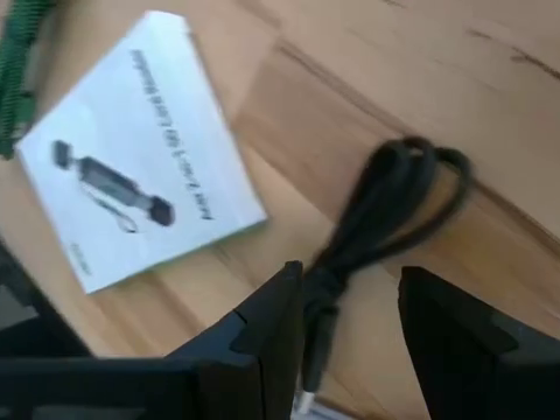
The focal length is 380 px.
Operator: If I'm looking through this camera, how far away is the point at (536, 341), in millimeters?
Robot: 58
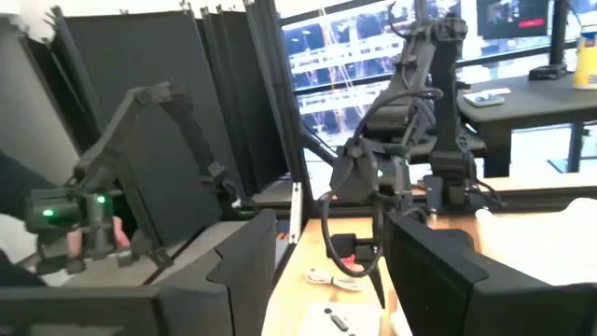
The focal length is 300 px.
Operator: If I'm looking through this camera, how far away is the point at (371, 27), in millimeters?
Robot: 3176
